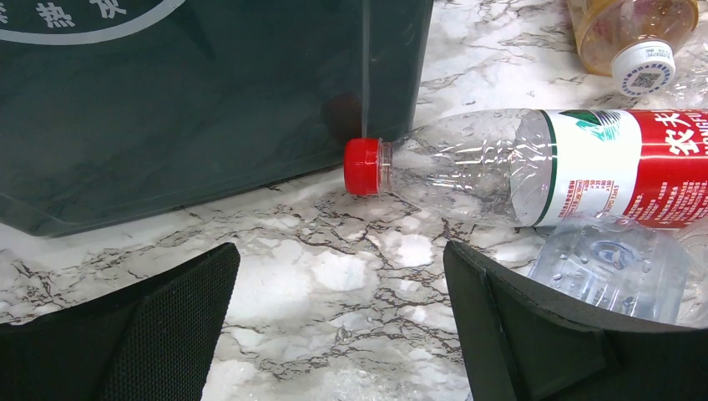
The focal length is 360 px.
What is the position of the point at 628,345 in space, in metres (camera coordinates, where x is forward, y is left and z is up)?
(0.050, -0.038, -0.020)

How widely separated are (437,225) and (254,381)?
0.435ft

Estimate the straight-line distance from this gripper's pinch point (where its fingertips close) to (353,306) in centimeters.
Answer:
6.2

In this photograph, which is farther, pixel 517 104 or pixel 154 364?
pixel 517 104

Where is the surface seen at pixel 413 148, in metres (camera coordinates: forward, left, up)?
(0.197, -0.031, 0.031)

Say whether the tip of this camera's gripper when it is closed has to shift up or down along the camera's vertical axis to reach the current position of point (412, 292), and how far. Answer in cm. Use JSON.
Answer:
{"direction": "down", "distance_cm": 3.0}

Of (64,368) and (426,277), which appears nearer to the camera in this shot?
(64,368)

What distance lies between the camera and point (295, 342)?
0.191 meters

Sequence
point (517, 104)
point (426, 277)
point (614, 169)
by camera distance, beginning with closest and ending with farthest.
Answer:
point (614, 169) < point (426, 277) < point (517, 104)

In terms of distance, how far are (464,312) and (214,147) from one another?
0.149 m

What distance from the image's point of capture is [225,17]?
133mm

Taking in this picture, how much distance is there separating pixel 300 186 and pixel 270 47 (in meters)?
0.108

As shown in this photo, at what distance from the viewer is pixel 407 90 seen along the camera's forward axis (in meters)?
0.201

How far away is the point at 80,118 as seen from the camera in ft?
0.507

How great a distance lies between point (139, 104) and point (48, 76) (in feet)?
0.101

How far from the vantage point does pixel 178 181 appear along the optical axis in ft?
0.690

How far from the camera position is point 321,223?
22.7cm

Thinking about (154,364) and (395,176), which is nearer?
(154,364)

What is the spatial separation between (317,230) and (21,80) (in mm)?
149

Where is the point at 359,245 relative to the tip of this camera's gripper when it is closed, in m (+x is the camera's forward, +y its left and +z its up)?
(0.068, -0.008, -0.006)

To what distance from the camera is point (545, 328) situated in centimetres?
7.2

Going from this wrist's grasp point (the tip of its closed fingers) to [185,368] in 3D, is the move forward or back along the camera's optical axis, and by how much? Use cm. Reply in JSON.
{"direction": "back", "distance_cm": 4.3}

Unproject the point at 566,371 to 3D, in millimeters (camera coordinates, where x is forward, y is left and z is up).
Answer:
(65, -38, -30)

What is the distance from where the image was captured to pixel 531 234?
21.2 centimetres

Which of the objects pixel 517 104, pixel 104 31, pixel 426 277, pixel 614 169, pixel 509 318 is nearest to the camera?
pixel 509 318

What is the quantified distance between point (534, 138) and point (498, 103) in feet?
0.345

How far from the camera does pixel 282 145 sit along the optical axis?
208 mm
